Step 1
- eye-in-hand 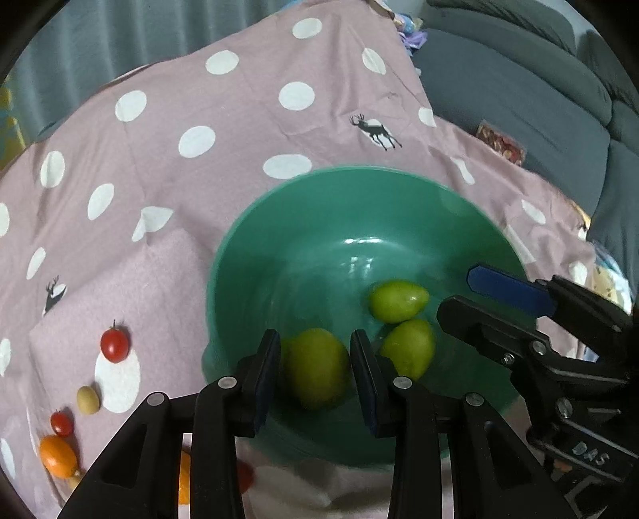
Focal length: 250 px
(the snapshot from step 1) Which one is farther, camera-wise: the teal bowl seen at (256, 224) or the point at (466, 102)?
The point at (466, 102)
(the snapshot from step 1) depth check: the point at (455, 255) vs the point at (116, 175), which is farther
The point at (116, 175)
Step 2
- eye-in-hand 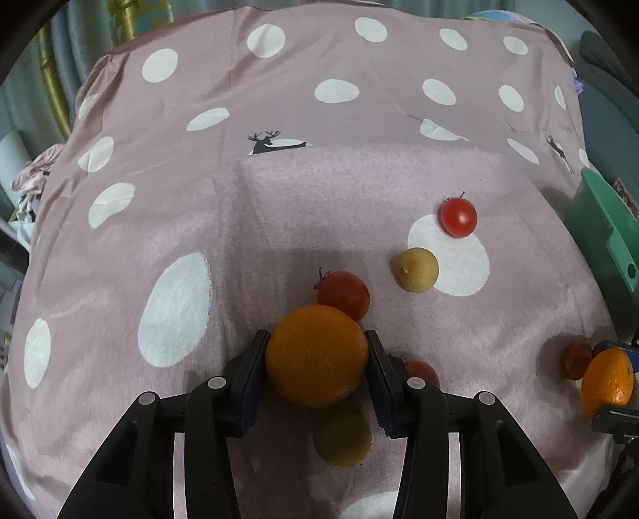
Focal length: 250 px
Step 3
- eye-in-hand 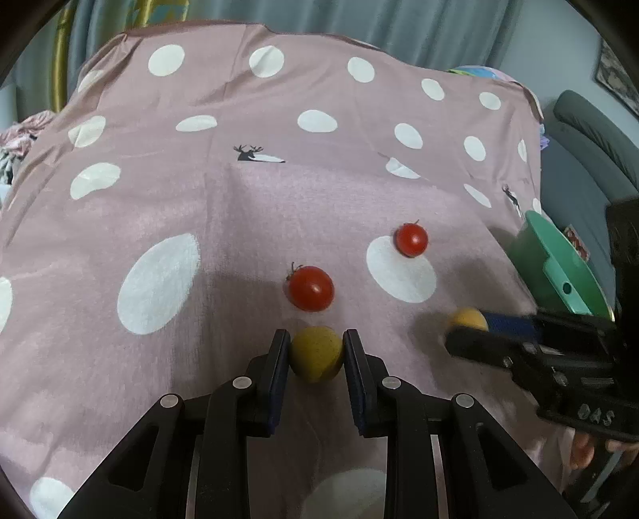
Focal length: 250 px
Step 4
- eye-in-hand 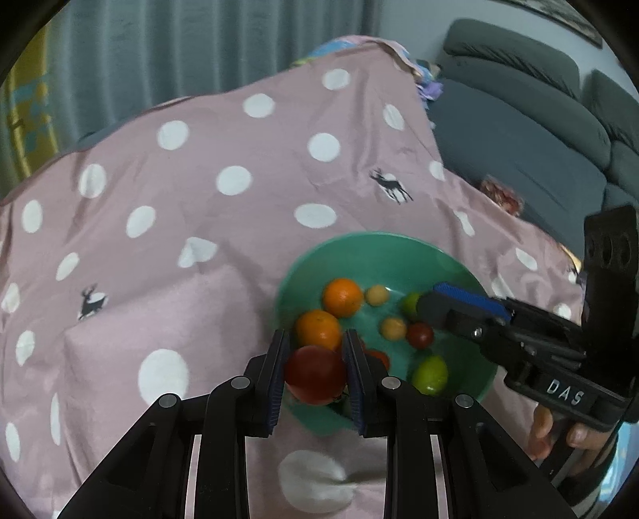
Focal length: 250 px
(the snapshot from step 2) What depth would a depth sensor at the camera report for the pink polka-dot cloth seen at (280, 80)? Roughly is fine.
Approx. 314 mm
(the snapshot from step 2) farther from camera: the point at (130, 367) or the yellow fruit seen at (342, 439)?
The point at (130, 367)
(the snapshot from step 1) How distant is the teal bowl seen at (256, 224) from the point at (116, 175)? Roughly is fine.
Approx. 361 mm
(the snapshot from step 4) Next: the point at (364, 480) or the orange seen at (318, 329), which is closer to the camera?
The point at (364, 480)
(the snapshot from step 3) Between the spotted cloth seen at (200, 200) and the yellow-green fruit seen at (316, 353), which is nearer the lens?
The yellow-green fruit
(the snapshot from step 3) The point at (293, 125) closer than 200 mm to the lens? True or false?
False
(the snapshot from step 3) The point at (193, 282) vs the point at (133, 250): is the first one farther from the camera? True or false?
False
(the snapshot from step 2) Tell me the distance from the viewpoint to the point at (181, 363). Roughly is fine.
Approx. 104 mm
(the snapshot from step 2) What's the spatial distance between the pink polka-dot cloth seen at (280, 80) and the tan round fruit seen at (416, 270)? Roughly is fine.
Approx. 385 mm
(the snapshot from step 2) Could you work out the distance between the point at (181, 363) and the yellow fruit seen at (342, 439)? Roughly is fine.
Approx. 85 mm
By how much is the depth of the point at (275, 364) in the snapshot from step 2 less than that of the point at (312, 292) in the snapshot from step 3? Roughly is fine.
51 mm
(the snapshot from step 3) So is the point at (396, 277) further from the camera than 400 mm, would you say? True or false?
False
